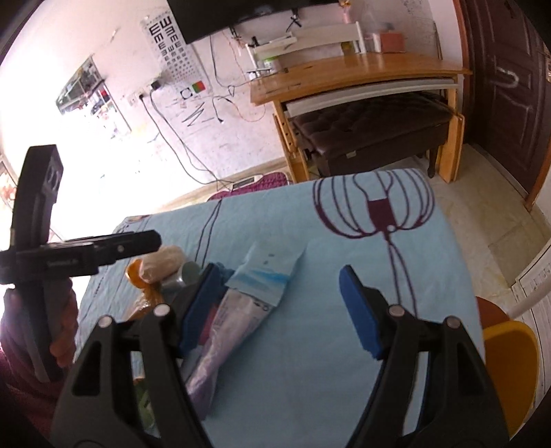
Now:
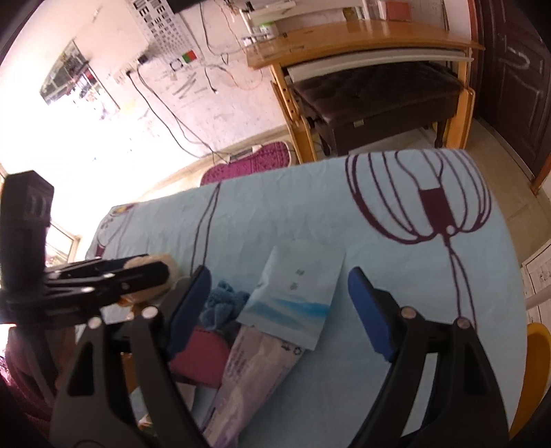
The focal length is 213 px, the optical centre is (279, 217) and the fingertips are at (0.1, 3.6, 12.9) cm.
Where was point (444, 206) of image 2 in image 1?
[387, 211]
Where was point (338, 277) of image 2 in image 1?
[297, 259]
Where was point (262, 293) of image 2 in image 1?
[244, 267]
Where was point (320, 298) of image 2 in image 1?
[283, 271]
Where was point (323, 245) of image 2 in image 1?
[291, 239]
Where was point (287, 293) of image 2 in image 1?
[260, 267]
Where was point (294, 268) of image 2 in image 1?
[268, 253]
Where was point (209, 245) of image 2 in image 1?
[211, 242]
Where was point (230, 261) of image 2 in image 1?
[225, 251]
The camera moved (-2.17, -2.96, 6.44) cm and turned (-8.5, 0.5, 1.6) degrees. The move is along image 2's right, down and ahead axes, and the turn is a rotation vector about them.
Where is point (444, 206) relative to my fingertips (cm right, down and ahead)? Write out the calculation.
Same point in image 1: (387, 211)
Lens distortion: too large to triangulate
Depth ≈ 13.0 cm
Right of the camera ≈ 13.0 cm
Down from the camera ≈ -0.8 cm
From the fingertips = (right, down, depth) − fingertips = (13.0, -0.8, 13.0) − (0.1, 3.6, 12.9) = (12.9, -4.4, 0.1) cm
Is that point where the fingertips would close? no
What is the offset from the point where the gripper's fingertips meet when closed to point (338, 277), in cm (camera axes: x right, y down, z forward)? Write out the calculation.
Same point in image 1: (297, 259)
Lens distortion: small
Corrected for the turn = (297, 259) rotated by (8.5, -0.5, -1.6) degrees = (296, 226)
Parallax in y = 226 − 277 = -51 px
Pixels from centre = 226 − 217 = 9 px
Depth = (focal length × move down − pixels from centre × move ahead) ÷ parallax = (213 × (-2.96) − 9 × 6.44) ÷ (-51) = (-630.48 − 57.96) ÷ (-51) = -688.44 ÷ (-51) = 13.5 cm
Right of the camera ≈ 3.9 cm
Down from the camera ≈ 4.0 cm
From the fingertips = (right, down, depth) − fingertips = (3.9, 4.0, 13.5) − (0.1, 3.6, 12.9) = (3.8, 0.4, 0.6) cm
Is that point where the fingertips would close? maybe
